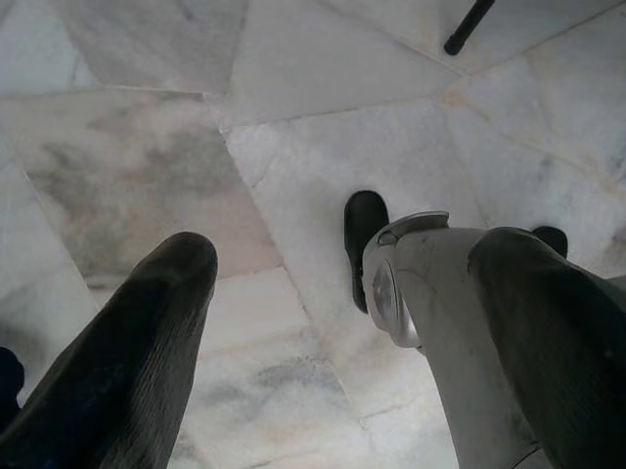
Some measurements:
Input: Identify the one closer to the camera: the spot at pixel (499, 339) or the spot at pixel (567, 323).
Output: The spot at pixel (567, 323)
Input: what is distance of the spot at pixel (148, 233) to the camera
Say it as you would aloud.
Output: Fifty-nine centimetres
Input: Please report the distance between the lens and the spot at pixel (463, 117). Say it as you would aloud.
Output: Fifty-six centimetres
